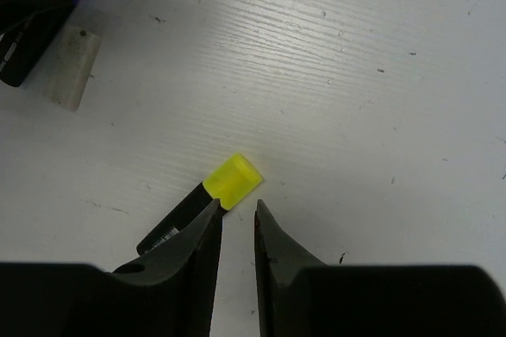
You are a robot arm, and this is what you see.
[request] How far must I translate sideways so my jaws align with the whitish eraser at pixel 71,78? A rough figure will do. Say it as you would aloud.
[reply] left five inches
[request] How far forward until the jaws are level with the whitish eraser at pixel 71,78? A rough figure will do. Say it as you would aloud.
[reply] four inches
